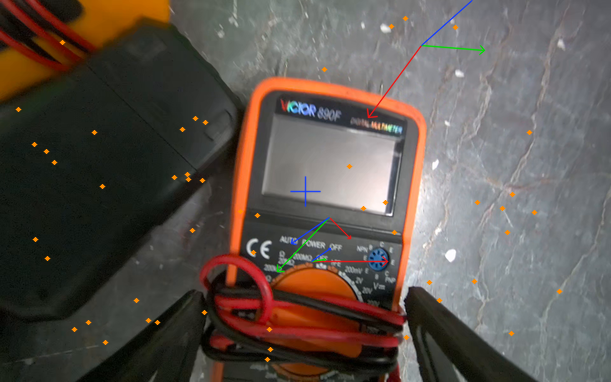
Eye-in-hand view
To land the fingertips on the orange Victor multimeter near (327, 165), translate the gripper 0.009 meters right, 0.054 meters up and 0.019 meters forward.
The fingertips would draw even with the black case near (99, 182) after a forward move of 0.016 meters.
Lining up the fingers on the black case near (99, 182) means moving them 0.084 meters left and 0.049 meters up.
